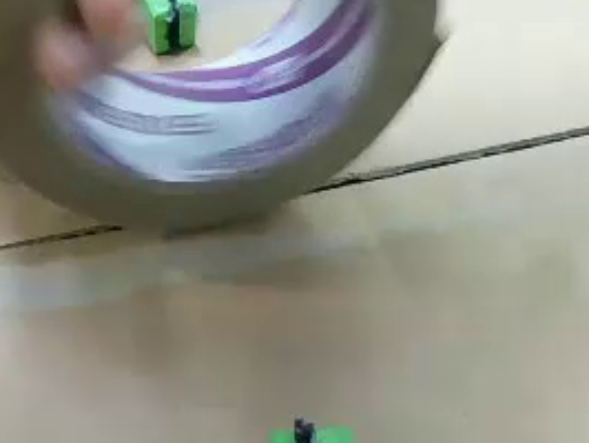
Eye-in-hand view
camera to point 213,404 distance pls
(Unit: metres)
Its depth is about 0.179 metres.
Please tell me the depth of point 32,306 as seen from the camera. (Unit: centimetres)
20.1 centimetres or so.
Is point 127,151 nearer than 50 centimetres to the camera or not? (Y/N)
Y
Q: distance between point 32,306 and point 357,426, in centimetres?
Estimated: 9.0 centimetres.
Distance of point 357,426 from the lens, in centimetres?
Estimated at 17.4 centimetres.
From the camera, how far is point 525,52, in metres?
Somewhere near 0.290 metres.
